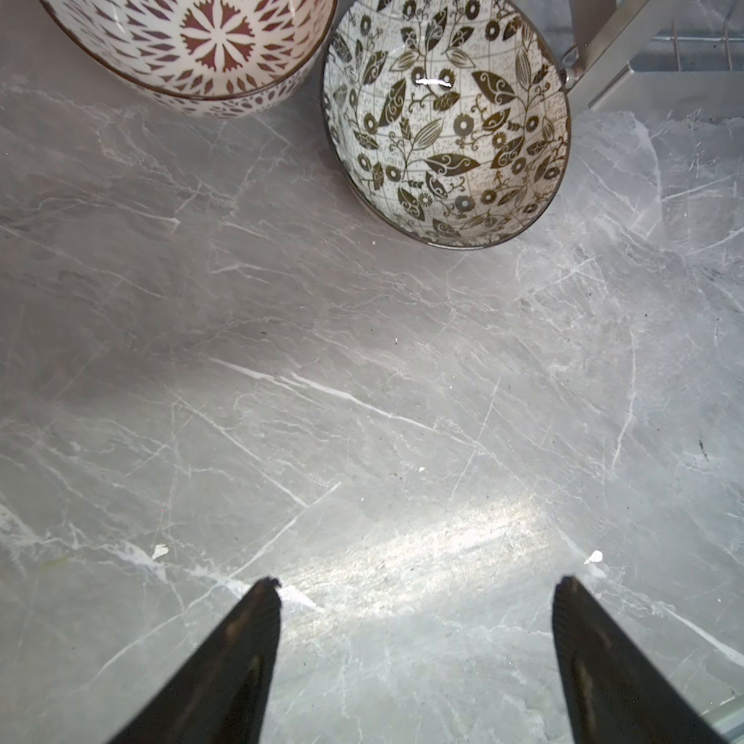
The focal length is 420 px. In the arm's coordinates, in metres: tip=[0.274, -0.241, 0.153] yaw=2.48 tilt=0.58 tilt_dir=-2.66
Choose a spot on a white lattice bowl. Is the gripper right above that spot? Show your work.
White lattice bowl: pixel (219, 57)
Where the gripper would land: (353, 479)
Gap right in the picture ≈ -0.067 m
Gap up in the picture ≈ 0.197 m
Picture right, in the arm's axes = (cos(yaw), sin(yaw)) = (cos(2.48), sin(2.48)) = (-0.789, 0.614)
Picture up, in the arm's axes = (-sin(yaw), cos(yaw)) = (-0.614, -0.789)
Move = gap right × picture right + gap up × picture up = -0.067 × (-0.789, 0.614) + 0.197 × (-0.614, -0.789) = (-0.068, -0.197) m
Target = tip + move = (0.274, -0.241) + (-0.068, -0.197) = (0.206, -0.438) m
Distance to move = √((-0.068)² + (-0.197)²) = 0.208 m
Lined up (within 0.02 m)? 0.208 ≥ 0.02, so no
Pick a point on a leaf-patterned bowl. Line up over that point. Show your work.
Leaf-patterned bowl: pixel (442, 97)
Where the gripper would land: (353, 479)
Gap right in the picture ≈ 0.046 m
Gap up in the picture ≈ 0.195 m
Picture right, in the arm's axes = (cos(yaw), sin(yaw)) = (cos(2.48), sin(2.48)) = (-0.789, 0.614)
Picture up, in the arm's axes = (-sin(yaw), cos(yaw)) = (-0.614, -0.789)
Move = gap right × picture right + gap up × picture up = 0.046 × (-0.789, 0.614) + 0.195 × (-0.614, -0.789) = (-0.156, -0.126) m
Target = tip + move = (0.274, -0.241) + (-0.156, -0.126) = (0.118, -0.367) m
Distance to move = √((-0.156)² + (-0.126)²) = 0.201 m
Lined up before the move (within 0.02 m)? 0.201 ≥ 0.02, so no
